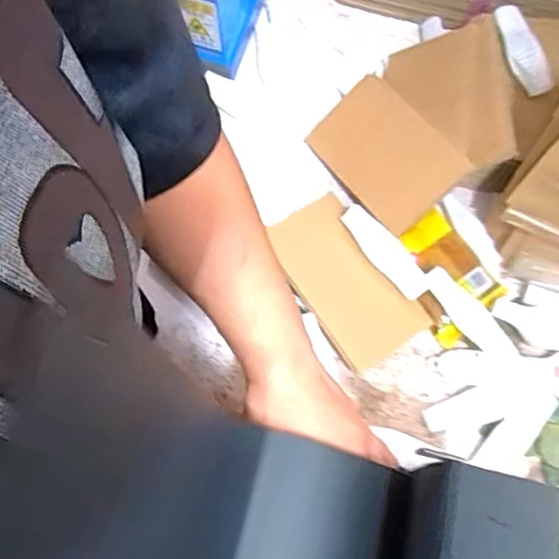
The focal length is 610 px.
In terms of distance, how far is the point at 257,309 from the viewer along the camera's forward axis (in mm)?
353

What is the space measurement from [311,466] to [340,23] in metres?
0.460

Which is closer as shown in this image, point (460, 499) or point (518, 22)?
point (460, 499)

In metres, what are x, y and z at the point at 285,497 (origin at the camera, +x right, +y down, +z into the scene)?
(0.003, 0.122, 0.339)

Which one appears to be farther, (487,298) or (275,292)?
(487,298)

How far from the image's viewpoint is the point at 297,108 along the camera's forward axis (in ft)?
1.902

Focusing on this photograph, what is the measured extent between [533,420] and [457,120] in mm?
258

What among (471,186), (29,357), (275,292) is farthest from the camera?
(471,186)

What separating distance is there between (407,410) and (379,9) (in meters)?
0.394

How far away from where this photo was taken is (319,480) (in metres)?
0.340

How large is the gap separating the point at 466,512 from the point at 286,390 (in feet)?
0.399

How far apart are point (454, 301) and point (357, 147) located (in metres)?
0.158

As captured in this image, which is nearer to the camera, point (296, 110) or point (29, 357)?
point (29, 357)

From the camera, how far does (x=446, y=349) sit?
499mm

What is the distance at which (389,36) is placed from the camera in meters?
0.595

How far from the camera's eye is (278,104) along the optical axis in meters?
0.585

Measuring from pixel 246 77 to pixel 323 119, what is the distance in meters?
0.093

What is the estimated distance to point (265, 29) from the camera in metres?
0.613

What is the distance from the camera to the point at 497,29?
0.526 m

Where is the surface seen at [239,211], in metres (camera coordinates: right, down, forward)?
(-0.023, -0.039, 0.348)

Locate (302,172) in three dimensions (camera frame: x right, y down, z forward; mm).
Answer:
(21, -98, 559)

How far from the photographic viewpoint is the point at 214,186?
1.097 feet

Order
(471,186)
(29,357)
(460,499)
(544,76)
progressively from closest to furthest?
1. (29,357)
2. (460,499)
3. (544,76)
4. (471,186)
